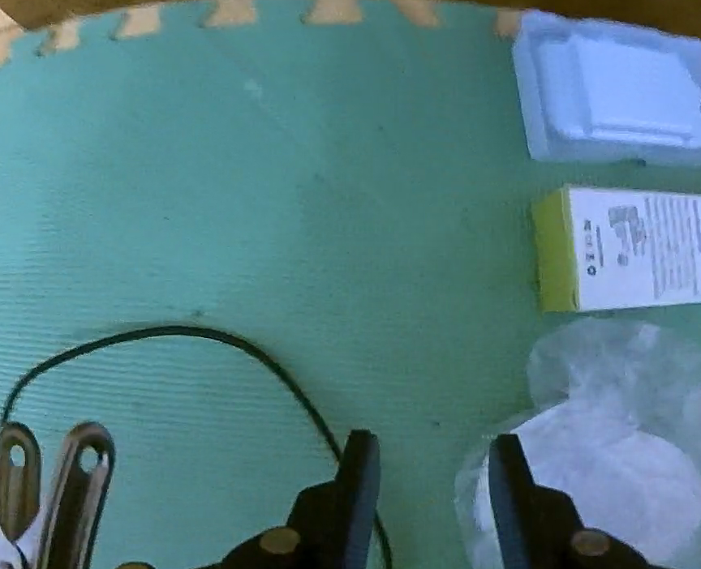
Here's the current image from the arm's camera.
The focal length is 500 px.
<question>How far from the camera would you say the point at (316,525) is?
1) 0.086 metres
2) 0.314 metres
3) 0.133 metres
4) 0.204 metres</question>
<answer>1)</answer>
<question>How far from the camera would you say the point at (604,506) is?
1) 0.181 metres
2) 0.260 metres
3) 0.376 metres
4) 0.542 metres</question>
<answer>1)</answer>
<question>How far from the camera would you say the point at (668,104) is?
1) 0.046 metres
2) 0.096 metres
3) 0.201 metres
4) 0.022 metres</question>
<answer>3)</answer>
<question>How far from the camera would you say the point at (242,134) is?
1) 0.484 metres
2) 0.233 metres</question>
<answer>2)</answer>
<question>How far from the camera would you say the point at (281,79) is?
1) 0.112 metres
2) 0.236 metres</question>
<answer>2)</answer>
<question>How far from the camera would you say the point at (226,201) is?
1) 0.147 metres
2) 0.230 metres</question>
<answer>2)</answer>
